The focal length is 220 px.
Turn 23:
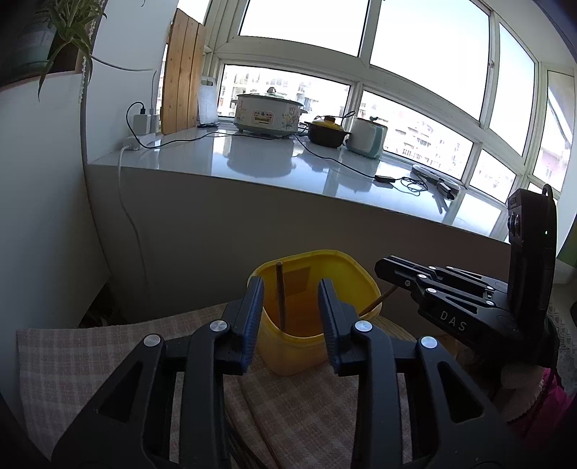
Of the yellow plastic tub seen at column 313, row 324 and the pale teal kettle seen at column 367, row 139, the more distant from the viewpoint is the pale teal kettle.
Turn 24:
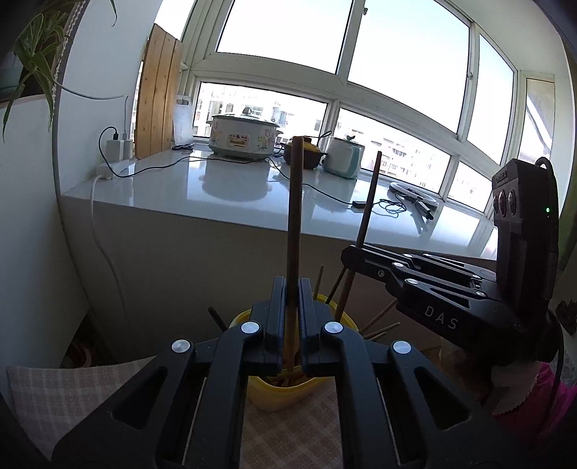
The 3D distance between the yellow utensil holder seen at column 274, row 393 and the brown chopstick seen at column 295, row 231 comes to 15.7 centimeters.
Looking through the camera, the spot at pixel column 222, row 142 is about 68.8 centimeters away.
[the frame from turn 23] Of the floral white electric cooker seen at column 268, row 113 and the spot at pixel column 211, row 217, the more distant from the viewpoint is the floral white electric cooker seen at column 268, row 113.
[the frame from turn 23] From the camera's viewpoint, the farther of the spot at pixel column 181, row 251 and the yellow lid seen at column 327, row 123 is the yellow lid seen at column 327, row 123.
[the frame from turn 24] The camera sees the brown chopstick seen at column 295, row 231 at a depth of 10.8 centimeters.
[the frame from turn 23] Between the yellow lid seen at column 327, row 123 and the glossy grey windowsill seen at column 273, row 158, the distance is 42.1 centimeters.
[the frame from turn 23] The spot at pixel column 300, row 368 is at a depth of 24.3 centimeters.
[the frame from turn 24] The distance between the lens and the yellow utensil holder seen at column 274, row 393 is 16.0 centimeters.
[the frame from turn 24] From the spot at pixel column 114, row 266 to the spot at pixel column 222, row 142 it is 52.5 centimeters.
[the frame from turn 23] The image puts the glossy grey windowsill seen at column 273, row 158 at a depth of 49.0 centimeters.
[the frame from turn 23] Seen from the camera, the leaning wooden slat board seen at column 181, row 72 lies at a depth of 53.5 centimeters.
